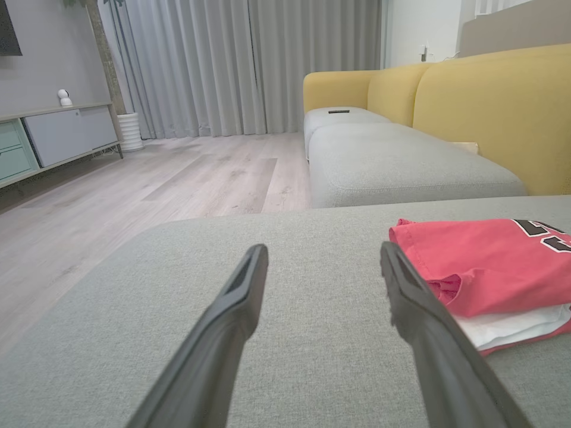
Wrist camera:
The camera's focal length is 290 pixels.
1. The backrest at <548, 113> — depth?
66.2 centimetres
2. camera to the spot at <121, 151> distance pls
294.0 centimetres
3. Give me the depth of the spot at <320, 277>.
32.4 centimetres
4. Length of the straight line joining the spot at <351, 225> and the backrest at <548, 113>?
68.0 centimetres
5. When you look at this photo, can you tell me which of the two, the spot at <459, 356> or the spot at <492, 239>, is positioned farther away from the camera that took it?
The spot at <492, 239>
